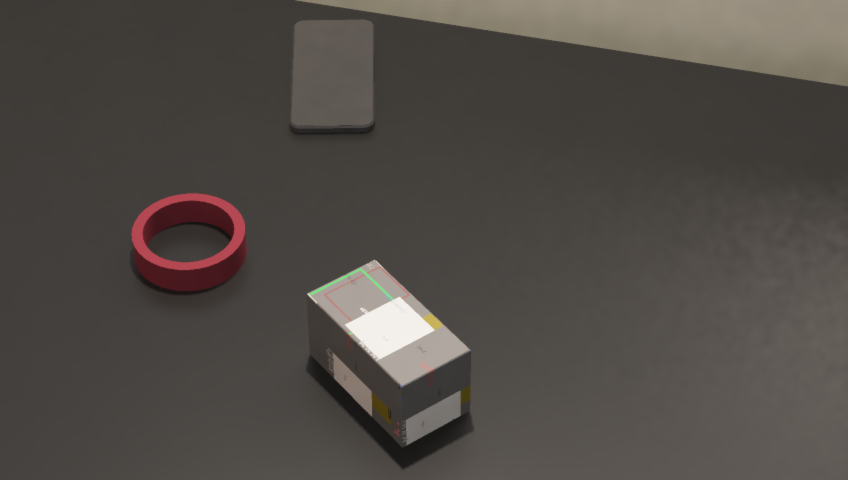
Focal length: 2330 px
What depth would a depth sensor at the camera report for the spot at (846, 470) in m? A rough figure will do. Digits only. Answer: 1.8
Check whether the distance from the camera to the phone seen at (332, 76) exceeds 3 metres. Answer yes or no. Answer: no
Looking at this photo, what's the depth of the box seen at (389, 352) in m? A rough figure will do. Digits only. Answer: 1.8
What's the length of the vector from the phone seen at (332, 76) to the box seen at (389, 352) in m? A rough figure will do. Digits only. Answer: 0.4
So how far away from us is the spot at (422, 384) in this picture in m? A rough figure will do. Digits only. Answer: 1.8
